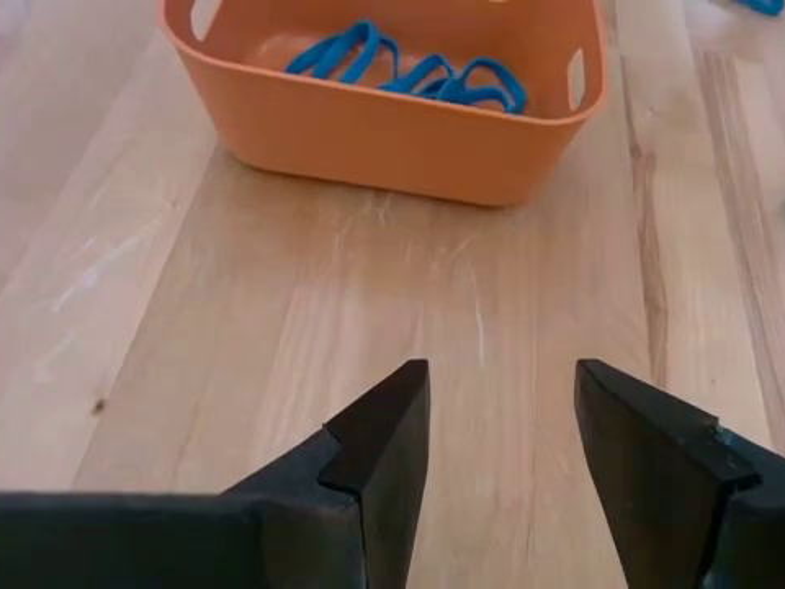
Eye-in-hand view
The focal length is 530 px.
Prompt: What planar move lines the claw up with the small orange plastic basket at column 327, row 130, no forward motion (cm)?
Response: Left 5.4 cm; up 4.8 cm.

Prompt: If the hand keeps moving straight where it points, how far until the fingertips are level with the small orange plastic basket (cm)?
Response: Around 9.6 cm.

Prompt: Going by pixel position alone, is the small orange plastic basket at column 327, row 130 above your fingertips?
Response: Yes.

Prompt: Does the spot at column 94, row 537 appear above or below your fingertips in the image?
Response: Below.

